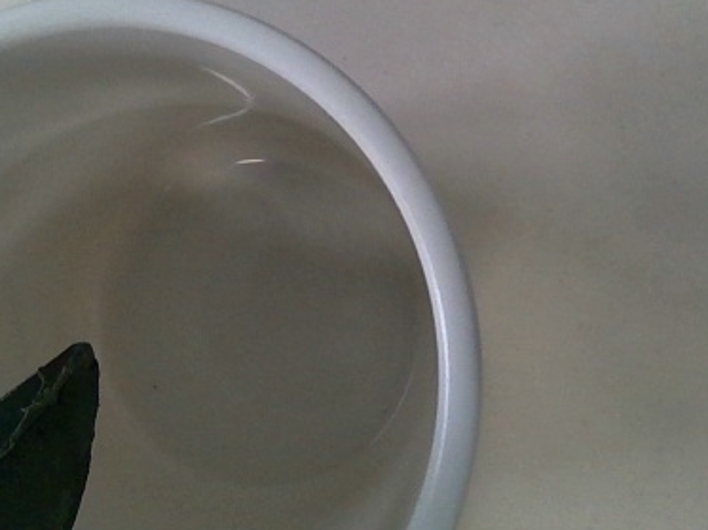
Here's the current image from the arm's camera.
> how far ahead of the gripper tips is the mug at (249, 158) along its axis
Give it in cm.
8.4 cm
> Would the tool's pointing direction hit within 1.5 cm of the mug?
no
